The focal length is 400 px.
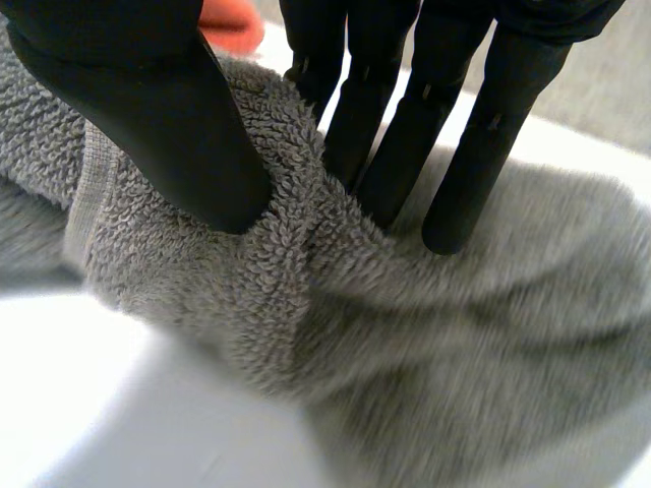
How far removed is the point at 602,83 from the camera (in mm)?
533

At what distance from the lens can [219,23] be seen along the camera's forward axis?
1.296 ft

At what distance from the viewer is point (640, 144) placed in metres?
0.547

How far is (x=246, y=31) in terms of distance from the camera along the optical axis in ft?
1.322

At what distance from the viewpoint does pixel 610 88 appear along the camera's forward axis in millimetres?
532

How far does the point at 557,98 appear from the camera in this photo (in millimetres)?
562

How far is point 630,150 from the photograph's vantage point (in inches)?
21.78

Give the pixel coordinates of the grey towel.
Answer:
[304,273]

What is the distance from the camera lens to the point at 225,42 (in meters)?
0.406
